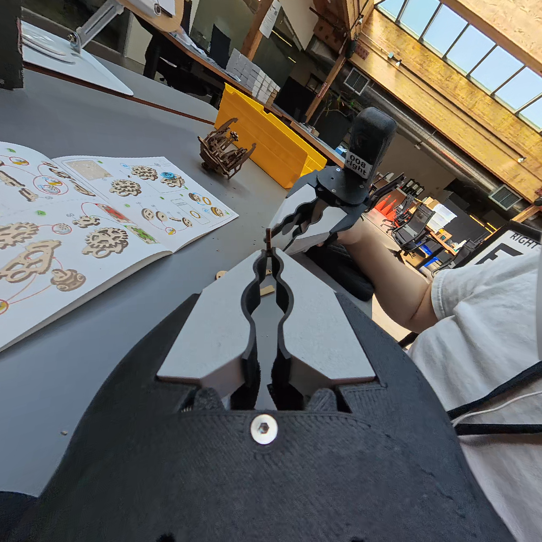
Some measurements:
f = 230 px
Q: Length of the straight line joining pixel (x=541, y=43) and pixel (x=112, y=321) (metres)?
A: 4.960
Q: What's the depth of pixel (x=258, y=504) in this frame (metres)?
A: 0.040
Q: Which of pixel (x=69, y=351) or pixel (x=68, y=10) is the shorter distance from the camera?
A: pixel (x=69, y=351)
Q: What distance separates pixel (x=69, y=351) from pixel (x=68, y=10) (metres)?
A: 5.764
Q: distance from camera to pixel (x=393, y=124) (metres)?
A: 0.235
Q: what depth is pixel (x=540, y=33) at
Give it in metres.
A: 2.658
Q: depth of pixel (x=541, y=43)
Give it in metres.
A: 2.682
